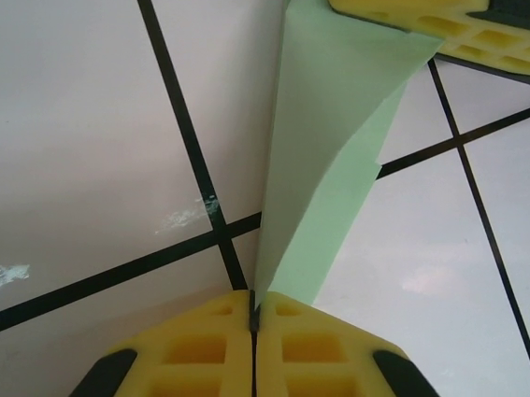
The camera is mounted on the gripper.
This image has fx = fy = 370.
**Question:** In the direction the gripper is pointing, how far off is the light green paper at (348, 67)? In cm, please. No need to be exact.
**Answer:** 3 cm in the pointing direction.

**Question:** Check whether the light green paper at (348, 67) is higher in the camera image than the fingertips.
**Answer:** Yes.

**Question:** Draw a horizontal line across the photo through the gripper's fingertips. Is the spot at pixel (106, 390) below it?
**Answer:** Yes.

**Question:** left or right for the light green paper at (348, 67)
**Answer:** Hmm, right.

